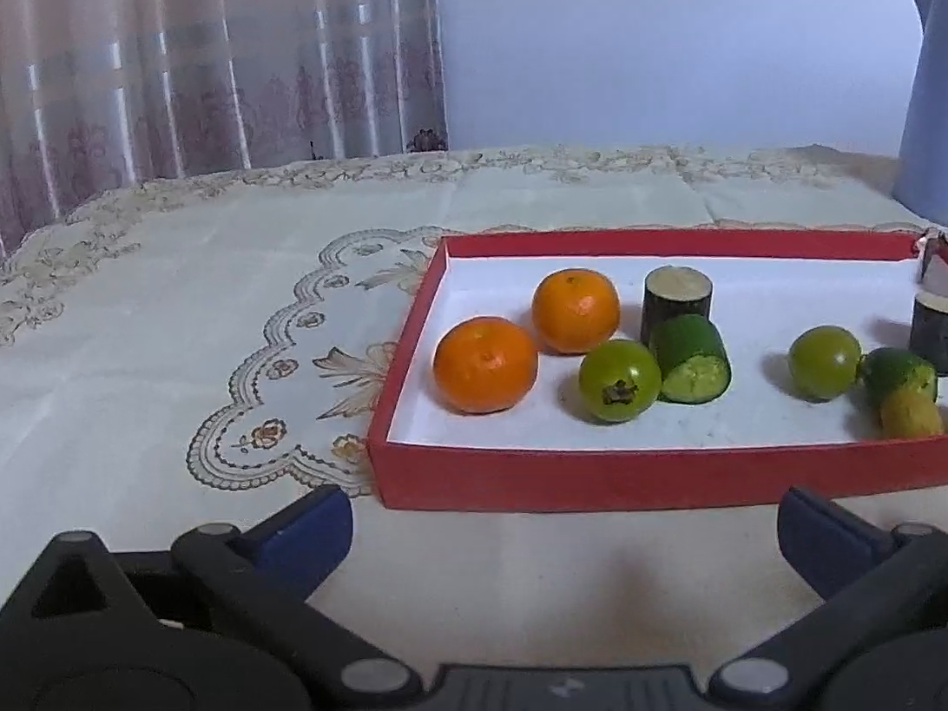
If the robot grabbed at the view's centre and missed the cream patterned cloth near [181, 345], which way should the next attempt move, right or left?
left

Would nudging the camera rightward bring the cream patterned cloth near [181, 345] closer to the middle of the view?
no

